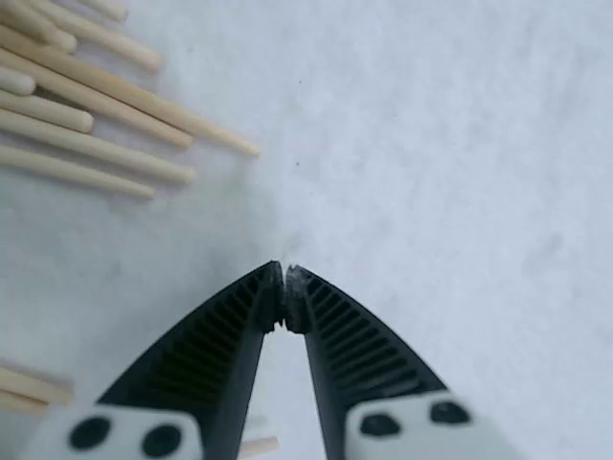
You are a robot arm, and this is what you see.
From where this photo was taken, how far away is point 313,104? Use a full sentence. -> Point 313,104 appears at a camera distance of 6.1 in.
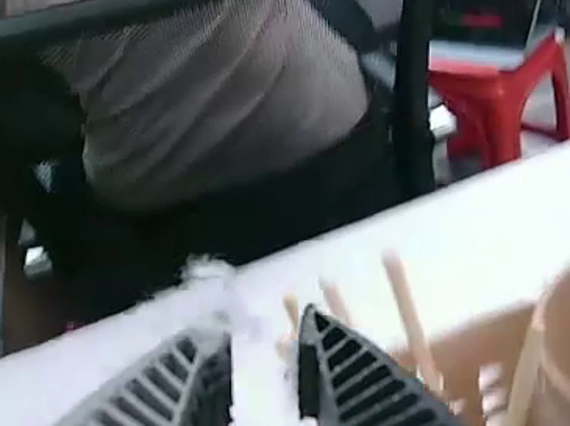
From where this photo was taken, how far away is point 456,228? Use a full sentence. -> Point 456,228 appears at a camera distance of 19.2 in.
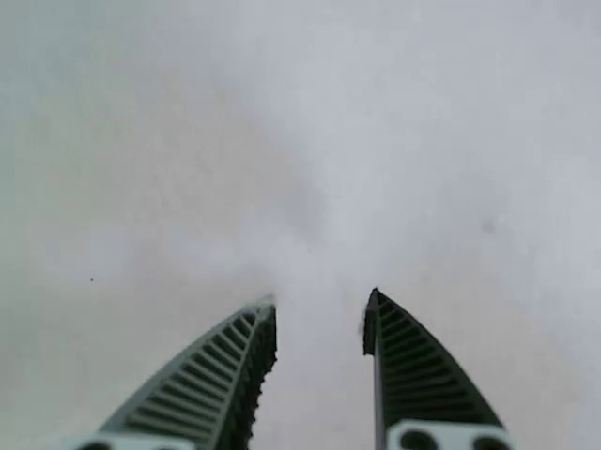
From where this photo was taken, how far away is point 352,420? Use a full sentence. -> Point 352,420 appears at a camera distance of 6.3 in.
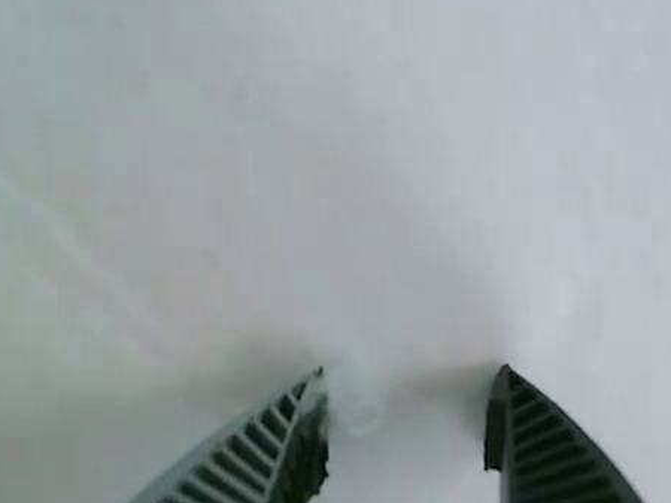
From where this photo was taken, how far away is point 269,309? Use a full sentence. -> Point 269,309 appears at a camera distance of 6.1 in.
